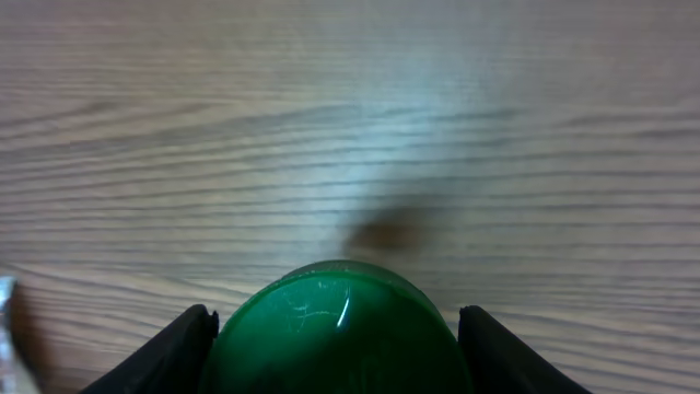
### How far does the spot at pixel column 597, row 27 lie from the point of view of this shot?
roughly 19.7 centimetres

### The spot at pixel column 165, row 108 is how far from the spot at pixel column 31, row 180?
roughly 11.8 centimetres

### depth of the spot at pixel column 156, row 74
roughly 23.6 centimetres

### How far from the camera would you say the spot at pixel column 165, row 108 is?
roughly 23.6 centimetres

